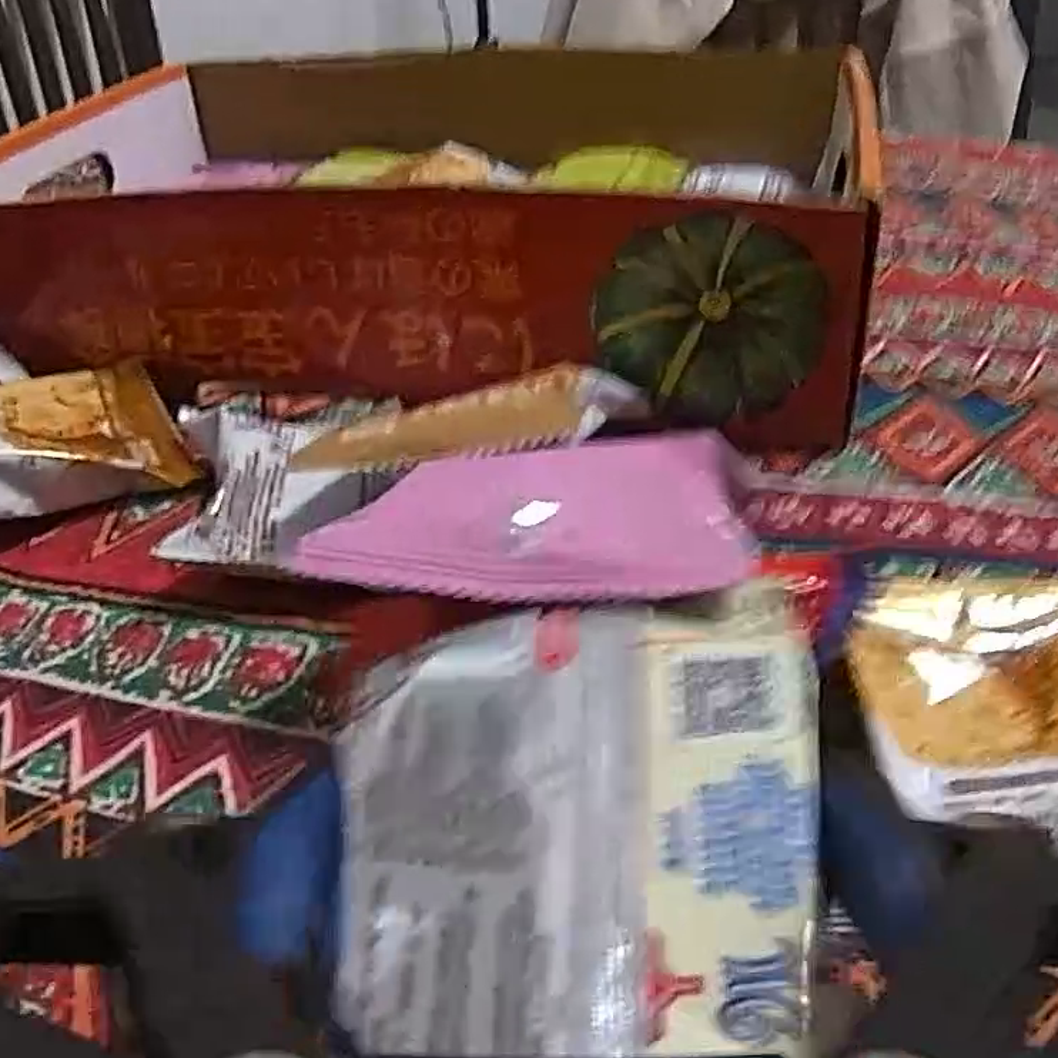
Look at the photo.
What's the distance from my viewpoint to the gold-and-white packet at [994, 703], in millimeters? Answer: 169 millimeters
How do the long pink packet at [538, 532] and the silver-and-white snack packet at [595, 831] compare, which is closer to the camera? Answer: the silver-and-white snack packet
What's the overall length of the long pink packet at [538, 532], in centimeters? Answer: 7.6 centimeters
